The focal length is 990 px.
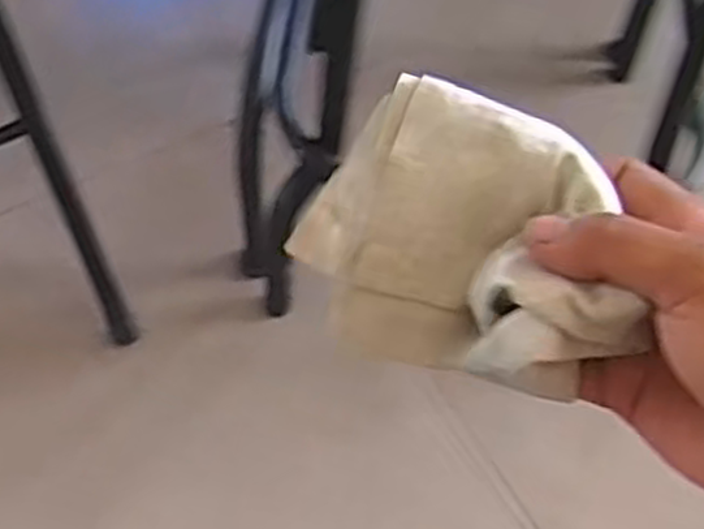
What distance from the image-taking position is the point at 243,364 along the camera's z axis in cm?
83.8

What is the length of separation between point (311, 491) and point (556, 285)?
49.1 cm

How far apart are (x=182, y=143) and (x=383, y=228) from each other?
2.096ft

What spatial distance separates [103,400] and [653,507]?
0.46m

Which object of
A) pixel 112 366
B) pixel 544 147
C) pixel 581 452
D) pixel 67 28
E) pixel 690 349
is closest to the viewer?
pixel 690 349

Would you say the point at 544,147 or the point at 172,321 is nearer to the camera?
the point at 544,147

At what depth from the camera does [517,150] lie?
1.186 ft

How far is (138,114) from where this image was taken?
984mm

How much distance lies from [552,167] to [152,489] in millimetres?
554

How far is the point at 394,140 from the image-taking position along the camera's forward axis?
0.38 metres

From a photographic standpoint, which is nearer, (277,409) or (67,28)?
(277,409)

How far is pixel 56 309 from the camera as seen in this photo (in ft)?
2.89

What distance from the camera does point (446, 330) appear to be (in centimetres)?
36.9

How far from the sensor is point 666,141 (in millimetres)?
706

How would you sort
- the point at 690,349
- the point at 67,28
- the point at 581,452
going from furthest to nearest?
the point at 67,28
the point at 581,452
the point at 690,349

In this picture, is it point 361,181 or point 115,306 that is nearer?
point 361,181

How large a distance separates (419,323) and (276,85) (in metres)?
0.44

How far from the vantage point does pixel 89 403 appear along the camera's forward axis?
0.85m

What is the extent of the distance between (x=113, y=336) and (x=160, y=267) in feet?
0.25

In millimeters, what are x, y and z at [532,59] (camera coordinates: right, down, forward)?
(204, -231, 1117)

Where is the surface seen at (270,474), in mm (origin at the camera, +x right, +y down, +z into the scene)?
(-66, 168, 795)

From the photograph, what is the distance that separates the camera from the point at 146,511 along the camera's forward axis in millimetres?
800

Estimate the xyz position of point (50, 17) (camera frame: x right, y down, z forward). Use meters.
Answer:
(-0.308, -0.251, 1.015)
